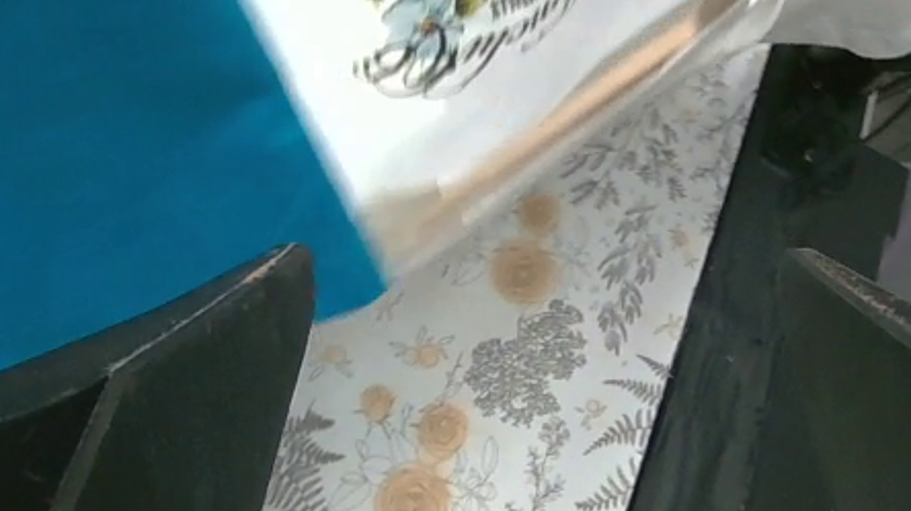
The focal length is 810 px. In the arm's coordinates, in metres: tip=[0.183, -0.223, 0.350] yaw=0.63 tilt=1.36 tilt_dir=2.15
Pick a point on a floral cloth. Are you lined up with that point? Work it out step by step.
Floral cloth: pixel (470, 425)
Where the gripper would land, going straight down: (395, 471)
Error right in the image ≈ 0.040 m
Error up in the image ≈ 0.026 m
Image right, in the arm's axes = (cos(yaw), sin(yaw)) = (cos(0.63), sin(0.63)) = (0.808, 0.589)
Image up, in the arm's axes = (-sin(yaw), cos(yaw)) = (-0.589, 0.808)
Move = error right × image right + error up × image up = 0.040 × (0.808, 0.589) + 0.026 × (-0.589, 0.808) = (0.017, 0.045) m
New position = tip + move = (0.183, -0.223) + (0.017, 0.045) = (0.200, -0.178) m
Length of the move = √(0.017² + 0.045²) = 0.048 m
Lined up (within 0.02 m)? 0.048 ≥ 0.02, so no
